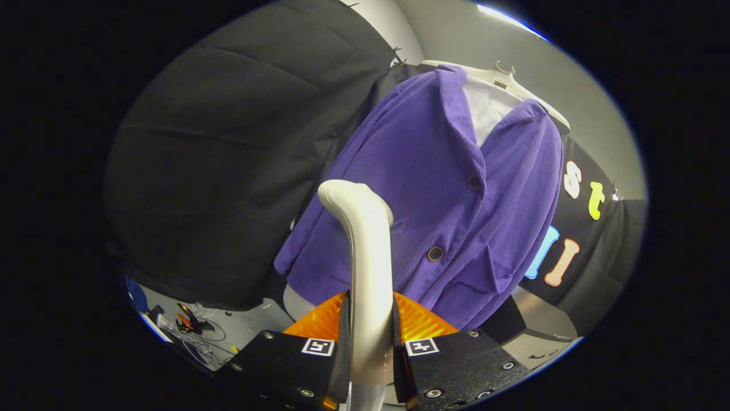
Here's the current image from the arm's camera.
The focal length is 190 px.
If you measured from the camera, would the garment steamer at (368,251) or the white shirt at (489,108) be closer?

That's the garment steamer.

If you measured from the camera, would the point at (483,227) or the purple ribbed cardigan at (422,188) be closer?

That's the point at (483,227).

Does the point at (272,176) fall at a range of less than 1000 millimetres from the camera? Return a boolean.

true

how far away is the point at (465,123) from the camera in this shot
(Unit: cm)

The point at (465,123) sits about 21.3 centimetres away.

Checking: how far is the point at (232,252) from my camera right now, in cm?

The camera is 63.2 centimetres from the point at (232,252).

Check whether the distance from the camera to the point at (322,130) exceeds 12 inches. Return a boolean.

true

